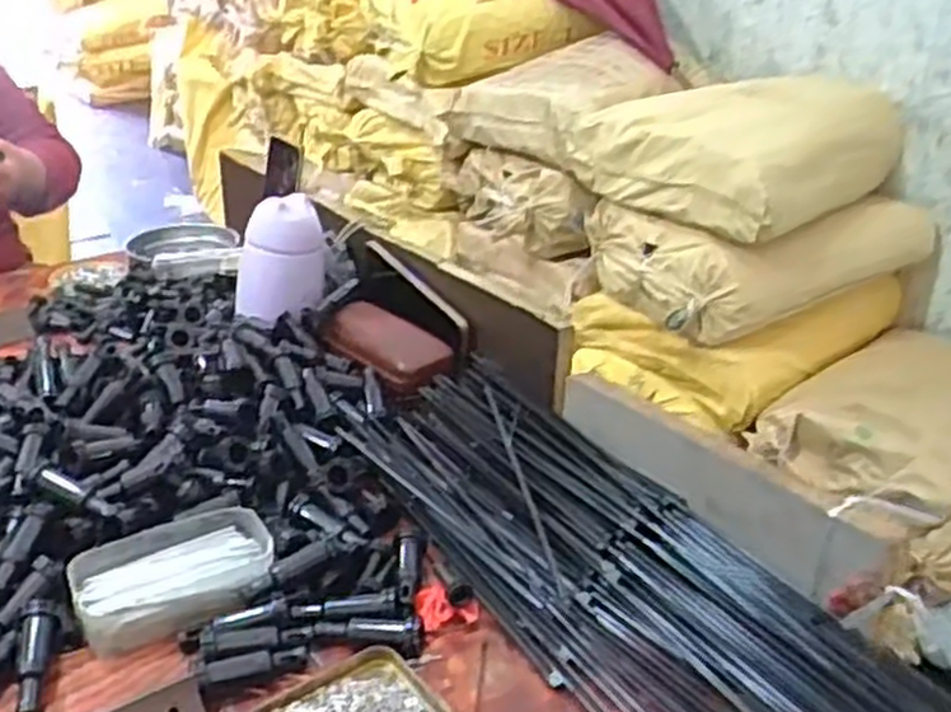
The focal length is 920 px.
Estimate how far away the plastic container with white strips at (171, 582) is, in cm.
58.4
